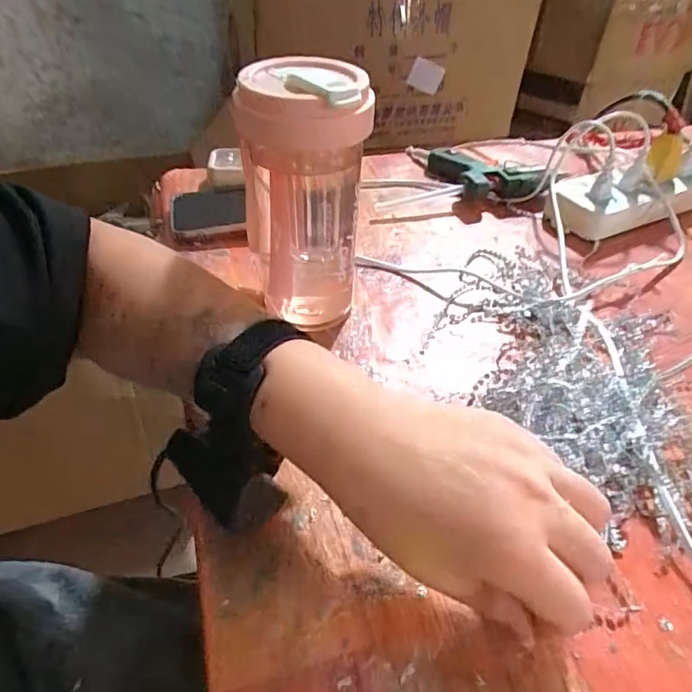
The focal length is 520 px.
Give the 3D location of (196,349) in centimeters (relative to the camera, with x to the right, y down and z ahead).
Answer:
(-7.7, 0.2, 26.9)

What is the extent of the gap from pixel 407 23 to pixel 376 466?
66.73 inches

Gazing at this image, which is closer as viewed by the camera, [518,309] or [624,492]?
[624,492]

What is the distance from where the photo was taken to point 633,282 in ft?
1.480

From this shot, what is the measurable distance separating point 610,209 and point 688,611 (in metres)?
0.377

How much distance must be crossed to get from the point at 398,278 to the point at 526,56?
5.448 feet

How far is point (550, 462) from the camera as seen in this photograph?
229 millimetres

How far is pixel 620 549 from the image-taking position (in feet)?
0.919

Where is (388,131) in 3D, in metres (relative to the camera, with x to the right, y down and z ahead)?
(0.148, -0.740, 1.795)

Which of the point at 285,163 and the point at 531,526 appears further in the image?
the point at 285,163

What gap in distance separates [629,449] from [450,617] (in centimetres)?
15.0

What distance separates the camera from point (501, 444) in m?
0.227

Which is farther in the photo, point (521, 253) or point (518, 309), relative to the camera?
point (521, 253)

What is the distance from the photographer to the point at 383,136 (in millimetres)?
1811

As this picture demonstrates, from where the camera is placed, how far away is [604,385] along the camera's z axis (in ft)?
1.106

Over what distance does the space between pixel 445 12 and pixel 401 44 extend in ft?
0.657

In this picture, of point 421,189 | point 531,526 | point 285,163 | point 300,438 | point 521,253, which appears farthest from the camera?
point 421,189

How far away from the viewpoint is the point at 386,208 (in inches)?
22.33

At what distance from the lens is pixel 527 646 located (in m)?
0.243

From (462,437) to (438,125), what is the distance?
1.759 meters

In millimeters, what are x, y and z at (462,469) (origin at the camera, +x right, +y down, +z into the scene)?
(48, 51, 215)

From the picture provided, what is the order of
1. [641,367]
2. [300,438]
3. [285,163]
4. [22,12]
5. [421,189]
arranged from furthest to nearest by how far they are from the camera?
1. [22,12]
2. [421,189]
3. [641,367]
4. [285,163]
5. [300,438]

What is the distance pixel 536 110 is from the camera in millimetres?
1656
